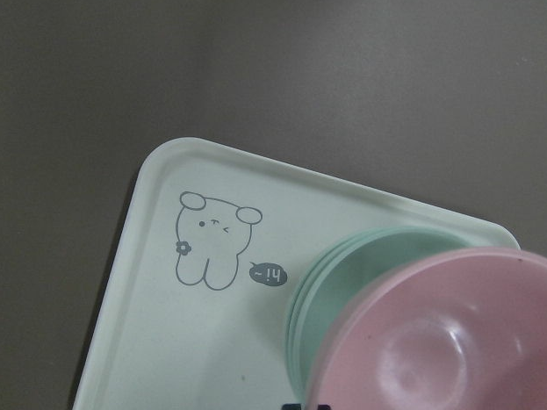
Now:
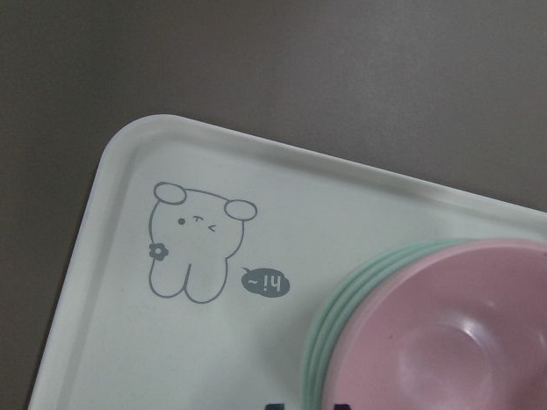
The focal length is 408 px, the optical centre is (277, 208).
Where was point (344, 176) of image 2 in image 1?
[332, 189]
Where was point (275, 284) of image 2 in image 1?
[275, 275]
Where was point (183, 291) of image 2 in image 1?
[202, 280]
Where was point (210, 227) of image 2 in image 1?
[224, 229]
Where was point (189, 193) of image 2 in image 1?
[207, 201]
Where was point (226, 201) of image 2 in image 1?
[238, 208]
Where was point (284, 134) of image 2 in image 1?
[284, 154]
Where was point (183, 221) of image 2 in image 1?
[203, 224]
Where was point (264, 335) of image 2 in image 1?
[266, 316]
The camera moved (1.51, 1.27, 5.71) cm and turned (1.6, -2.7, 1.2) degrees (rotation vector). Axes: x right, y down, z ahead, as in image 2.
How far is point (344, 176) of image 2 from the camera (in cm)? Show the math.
In image 1: (332, 189)
Lens distortion: small
Corrected for the turn = (332, 189) rotated by (-1.6, 2.7, -1.2) degrees = (351, 199)
Disparity in y = 199 - 176 = 23 px
Pixels from centre = 199 - 208 = -9 px
Depth = (focal length · move down - pixels from centre · move ahead) / disparity = (408 · 1.27 - (-9) · 5.71) / 23 = (518.16 - (-51.39)) / 23 = 569.55 / 23 = 24.8 cm
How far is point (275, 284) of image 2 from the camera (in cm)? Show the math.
In image 1: (275, 275)
Lens distortion: small
Corrected for the turn = (275, 275) rotated by (-1.6, 2.7, -1.2) degrees = (296, 287)
Disparity in x = 296 - 275 = 21 px
Pixels from centre = 296 - 277 = 19 px
Depth = (focal length · move right - pixels from centre · move ahead) / disparity = (408 · 1.51 - 19 · 5.71) / 21 = (616.08 - 108.49) / 21 = 507.59 / 21 = 24.2 cm
